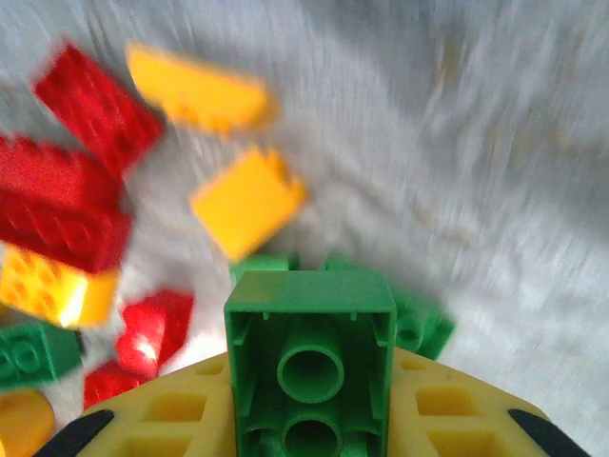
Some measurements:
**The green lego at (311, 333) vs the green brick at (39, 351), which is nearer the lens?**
The green lego

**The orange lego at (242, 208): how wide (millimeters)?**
44 millimeters

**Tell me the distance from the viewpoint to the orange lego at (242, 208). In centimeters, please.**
15.8 centimeters

